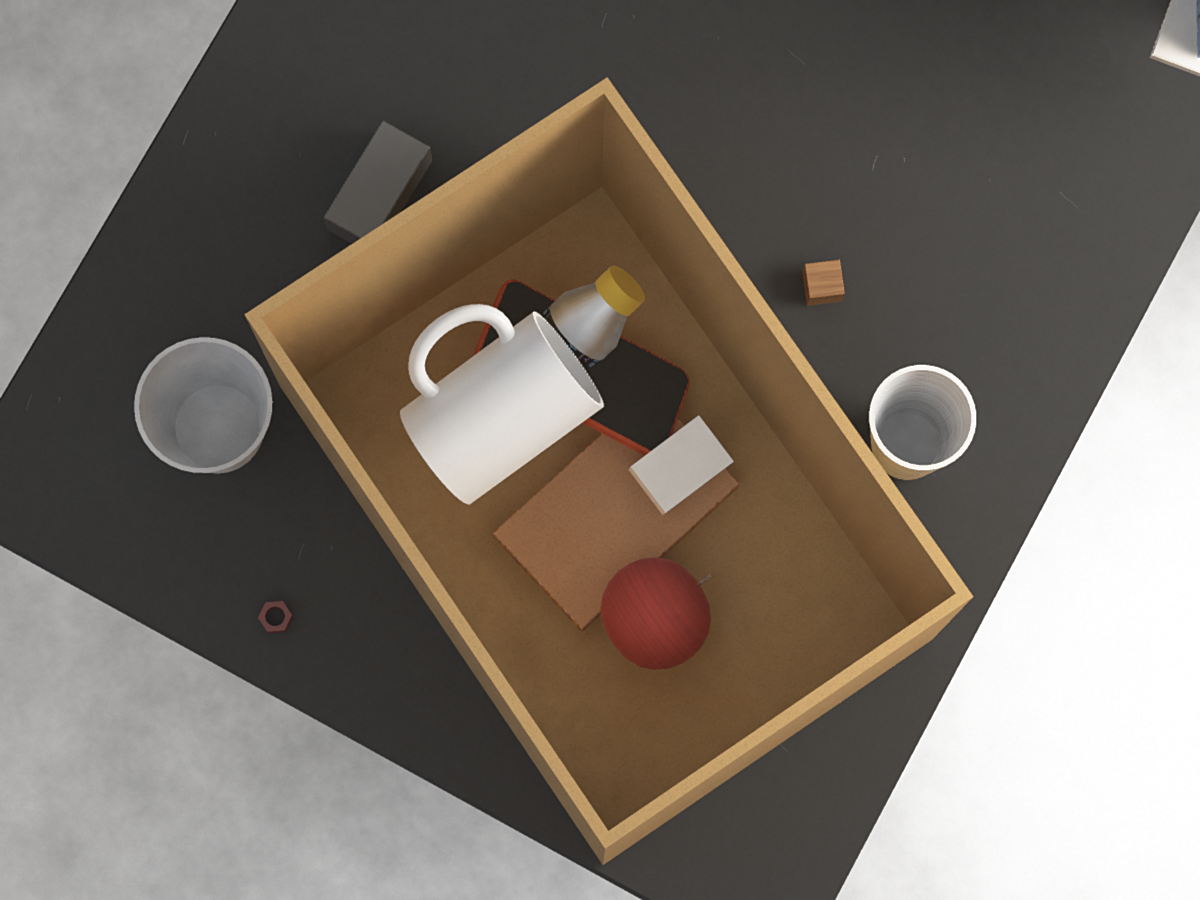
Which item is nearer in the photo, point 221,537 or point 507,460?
point 507,460

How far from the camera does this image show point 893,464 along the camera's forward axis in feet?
6.475

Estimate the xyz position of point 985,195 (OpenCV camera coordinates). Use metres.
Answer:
(0.258, -0.171, 2.084)

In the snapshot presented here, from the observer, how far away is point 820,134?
2.091 metres

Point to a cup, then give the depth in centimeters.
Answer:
[203, 406], 205.2 centimeters

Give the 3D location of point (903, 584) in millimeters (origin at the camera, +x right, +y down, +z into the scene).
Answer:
(191, 85, 1957)

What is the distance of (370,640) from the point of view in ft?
6.660

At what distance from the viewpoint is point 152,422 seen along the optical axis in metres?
2.000

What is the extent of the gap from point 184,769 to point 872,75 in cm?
100.0

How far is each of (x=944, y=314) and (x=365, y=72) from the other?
42.2cm

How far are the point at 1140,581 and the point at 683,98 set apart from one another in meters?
0.875

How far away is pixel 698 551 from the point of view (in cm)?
203.8

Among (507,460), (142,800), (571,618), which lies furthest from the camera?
(142,800)

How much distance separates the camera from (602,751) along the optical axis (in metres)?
2.015

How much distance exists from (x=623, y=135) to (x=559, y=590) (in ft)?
1.015

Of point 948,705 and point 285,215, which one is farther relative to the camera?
point 948,705

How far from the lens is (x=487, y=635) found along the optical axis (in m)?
2.028

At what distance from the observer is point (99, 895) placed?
8.924 feet

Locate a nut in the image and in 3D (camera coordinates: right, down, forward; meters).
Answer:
(275, 606), at (-0.211, 0.102, 2.023)
